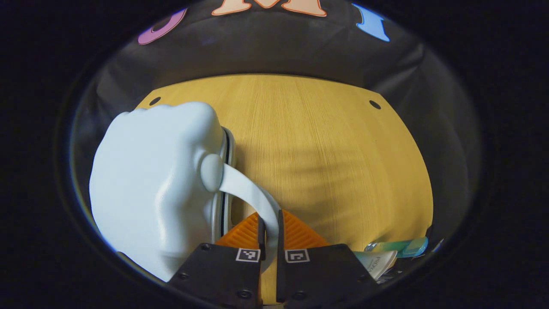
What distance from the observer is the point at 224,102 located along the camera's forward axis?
33.1cm

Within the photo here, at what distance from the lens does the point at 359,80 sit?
0.39 metres

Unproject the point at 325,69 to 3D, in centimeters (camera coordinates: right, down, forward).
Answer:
(18.8, -36.8, 37.9)

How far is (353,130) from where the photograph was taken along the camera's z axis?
30.0 cm

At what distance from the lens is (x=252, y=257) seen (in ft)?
0.20

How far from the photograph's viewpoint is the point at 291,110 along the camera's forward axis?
321 mm

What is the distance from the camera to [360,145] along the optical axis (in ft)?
0.92

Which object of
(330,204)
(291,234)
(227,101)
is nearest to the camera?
(291,234)

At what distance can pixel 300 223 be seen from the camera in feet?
0.37

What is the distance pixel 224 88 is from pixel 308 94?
0.860 ft

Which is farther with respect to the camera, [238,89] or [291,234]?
[238,89]

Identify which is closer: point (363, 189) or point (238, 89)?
point (363, 189)

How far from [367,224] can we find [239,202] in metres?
0.25

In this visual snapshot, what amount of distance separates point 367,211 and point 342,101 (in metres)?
0.36

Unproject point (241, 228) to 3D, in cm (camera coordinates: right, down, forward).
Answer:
(-2.9, 7.1, 10.5)

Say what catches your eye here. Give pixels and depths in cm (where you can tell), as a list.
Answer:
- suitcase handle (248, 195): 13.1 cm
- pale blue suitcase (150, 184)

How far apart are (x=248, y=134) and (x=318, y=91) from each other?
0.29 meters

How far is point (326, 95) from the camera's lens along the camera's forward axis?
14.50 inches
